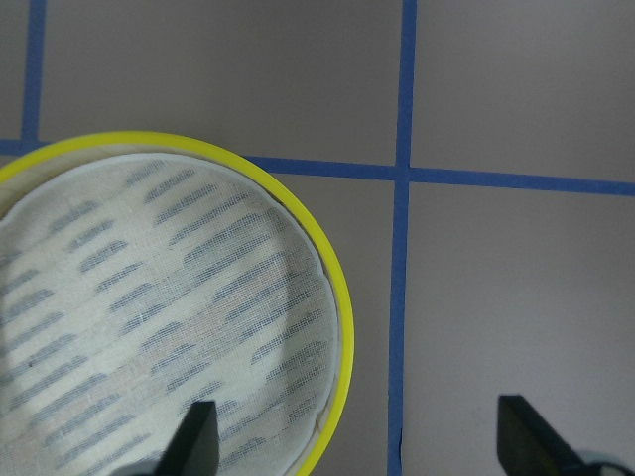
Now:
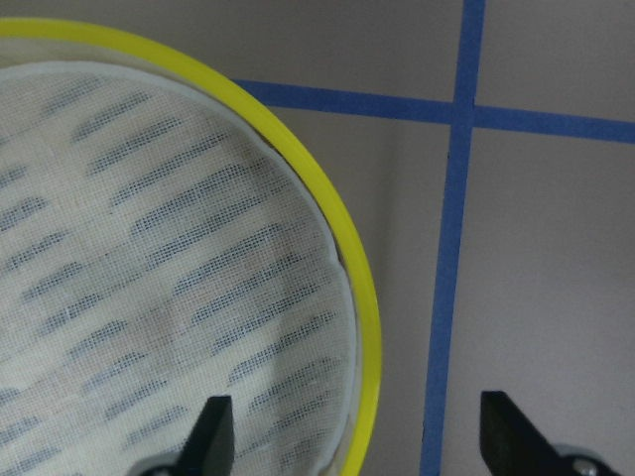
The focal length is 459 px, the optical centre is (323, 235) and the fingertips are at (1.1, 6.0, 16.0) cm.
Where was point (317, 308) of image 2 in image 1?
[310, 307]
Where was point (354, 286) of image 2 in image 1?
[335, 289]
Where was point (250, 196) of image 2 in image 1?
[263, 234]
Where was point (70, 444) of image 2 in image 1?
[142, 411]
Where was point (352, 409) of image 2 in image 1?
[337, 371]
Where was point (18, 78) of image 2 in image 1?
[111, 164]
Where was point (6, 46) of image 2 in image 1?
[107, 145]
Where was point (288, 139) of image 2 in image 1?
[286, 194]
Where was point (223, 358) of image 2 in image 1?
[248, 344]
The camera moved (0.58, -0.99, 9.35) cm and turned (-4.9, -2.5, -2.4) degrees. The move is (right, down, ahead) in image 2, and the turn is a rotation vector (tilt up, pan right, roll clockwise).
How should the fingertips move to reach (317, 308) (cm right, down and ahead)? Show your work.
Match in image 1: (310, 307)
Lens distortion: small
Corrected for the turn = (310, 307) rotated by (4.9, 2.5, 2.4) degrees = (328, 267)
Disparity in y = 267 - 308 = -41 px
Pixels from centre = 267 - 235 = 32 px
Depth = (focal length * move down - pixels from centre * move ahead) / disparity = (459 * (-0.99) - 32 * 9.35) / (-41) = (-454.41 - 299.2) / (-41) = -753.61 / (-41) = 18.4 cm
Right of the camera = (x - centre x) * depth / focal length = (317 - 323) * 18.4 / 459 = -0.2 cm
Down from the camera = (y - centre y) * depth / focal length = (308 - 235) * 18.4 / 459 = 2.9 cm
Offset = (right, down, depth) - fingertips = (-0.2, 2.9, 18.4) - (1.1, 6.0, 16.0) = (-1.3, -3.1, 2.4) cm
If I closed now, would that point be between the fingertips? no
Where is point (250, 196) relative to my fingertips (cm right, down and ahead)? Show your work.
Match in image 1: (263, 234)
Lens distortion: small
Corrected for the turn = (263, 234) rotated by (4.9, 2.5, 2.4) degrees = (284, 193)
Disparity in x = 284 - 250 = 34 px
Pixels from centre = 284 - 323 = -39 px
Depth = (focal length * move right - pixels from centre * move ahead) / disparity = (459 * 0.58 - (-39) * 9.35) / 34 = (266.22 - (-364.65)) / 34 = 630.87 / 34 = 18.6 cm
Right of the camera = (x - centre x) * depth / focal length = (250 - 323) * 18.6 / 459 = -3.0 cm
Down from the camera = (y - centre y) * depth / focal length = (196 - 235) * 18.6 / 459 = -1.6 cm
Offset = (right, down, depth) - fingertips = (-3.0, -1.6, 18.6) - (1.1, 6.0, 16.0) = (-4.1, -7.6, 2.6) cm
If I closed now, would that point be between the fingertips? no
